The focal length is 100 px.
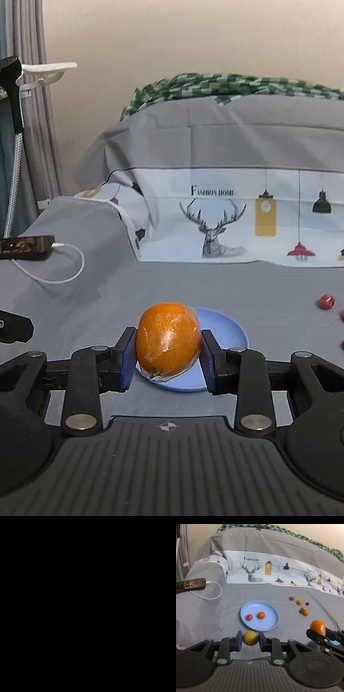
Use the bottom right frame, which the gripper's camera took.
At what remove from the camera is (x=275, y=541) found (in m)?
0.663

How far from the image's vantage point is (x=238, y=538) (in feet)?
1.990

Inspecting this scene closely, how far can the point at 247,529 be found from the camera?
0.582 metres

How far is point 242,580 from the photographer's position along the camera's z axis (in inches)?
28.19

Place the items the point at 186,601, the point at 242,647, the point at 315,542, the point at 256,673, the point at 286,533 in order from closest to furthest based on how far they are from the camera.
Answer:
the point at 256,673
the point at 186,601
the point at 242,647
the point at 286,533
the point at 315,542

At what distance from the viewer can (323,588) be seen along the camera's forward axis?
94.4 cm

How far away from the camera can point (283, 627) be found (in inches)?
18.81

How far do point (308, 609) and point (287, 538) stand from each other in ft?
2.039

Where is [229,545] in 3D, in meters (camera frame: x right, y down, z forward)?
(-0.227, -0.492, 0.608)

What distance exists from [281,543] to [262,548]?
0.585 ft

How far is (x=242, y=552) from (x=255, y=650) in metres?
0.703

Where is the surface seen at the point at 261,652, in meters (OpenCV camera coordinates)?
(0.010, 0.186, 0.371)

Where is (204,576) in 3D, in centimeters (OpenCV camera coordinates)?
(-26.3, -15.6, 38.8)

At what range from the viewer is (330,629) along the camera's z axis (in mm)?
529

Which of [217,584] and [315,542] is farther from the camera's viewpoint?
[315,542]

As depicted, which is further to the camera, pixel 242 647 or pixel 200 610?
pixel 242 647

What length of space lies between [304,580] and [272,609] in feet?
1.975

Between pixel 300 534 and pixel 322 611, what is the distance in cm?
80.7

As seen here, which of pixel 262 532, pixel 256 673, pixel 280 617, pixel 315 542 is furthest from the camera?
pixel 315 542

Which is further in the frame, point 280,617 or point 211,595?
point 280,617

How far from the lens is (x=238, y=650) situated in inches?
3.78

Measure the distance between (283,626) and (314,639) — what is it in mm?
338

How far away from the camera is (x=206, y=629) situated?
294 mm
